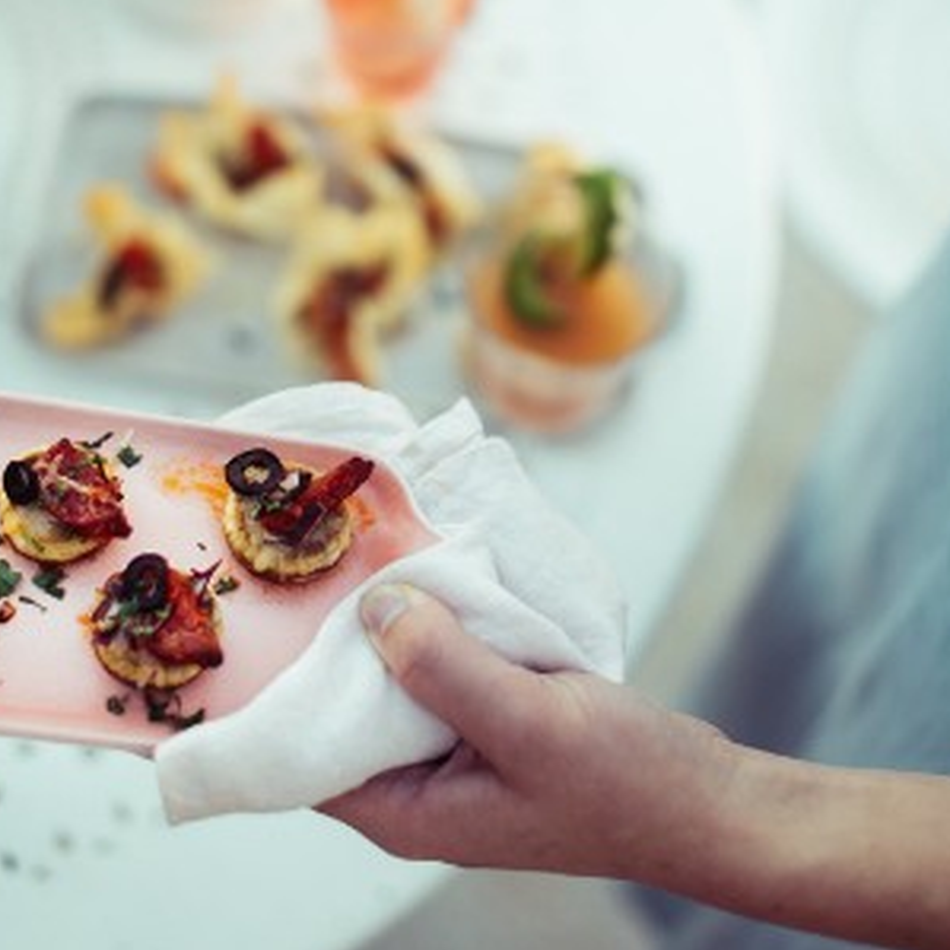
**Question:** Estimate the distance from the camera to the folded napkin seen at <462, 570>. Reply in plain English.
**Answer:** Along the camera's viewing axis, the folded napkin seen at <462, 570> is 87.3 cm out.

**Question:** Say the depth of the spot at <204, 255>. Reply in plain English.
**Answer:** The range from the camera to the spot at <204, 255> is 118.7 cm.

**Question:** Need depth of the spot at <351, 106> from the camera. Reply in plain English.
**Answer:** The camera's distance to the spot at <351, 106> comes out to 126.4 cm.

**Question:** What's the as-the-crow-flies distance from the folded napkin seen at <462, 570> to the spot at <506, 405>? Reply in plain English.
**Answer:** The direct distance between the folded napkin seen at <462, 570> and the spot at <506, 405> works out to 27.8 cm.

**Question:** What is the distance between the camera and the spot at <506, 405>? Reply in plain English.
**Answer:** The camera sees the spot at <506, 405> at a depth of 114.9 cm.

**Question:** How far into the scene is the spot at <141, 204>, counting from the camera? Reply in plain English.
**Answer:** The distance between the lens and the spot at <141, 204> is 120.0 cm.

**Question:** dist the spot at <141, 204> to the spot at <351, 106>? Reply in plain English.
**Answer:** The Euclidean distance from the spot at <141, 204> to the spot at <351, 106> measures 12.0 cm.

